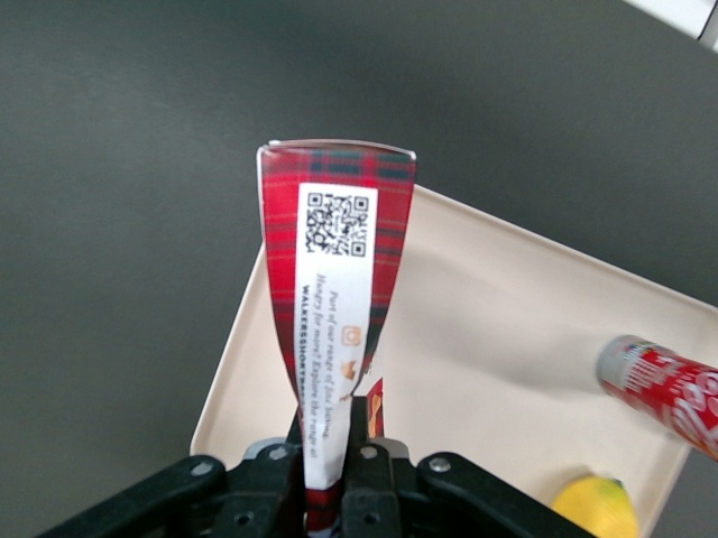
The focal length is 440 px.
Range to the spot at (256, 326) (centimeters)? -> I'd estimate 32.4 centimeters.
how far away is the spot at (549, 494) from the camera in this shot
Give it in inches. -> That's 14.3 inches.
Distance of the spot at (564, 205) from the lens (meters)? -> 0.337 meters from the camera.
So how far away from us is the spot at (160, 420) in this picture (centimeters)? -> It's about 32.9 centimeters away.
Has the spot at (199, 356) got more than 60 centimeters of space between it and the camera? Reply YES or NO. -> NO
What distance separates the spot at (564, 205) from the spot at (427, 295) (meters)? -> The distance is about 0.128 meters.
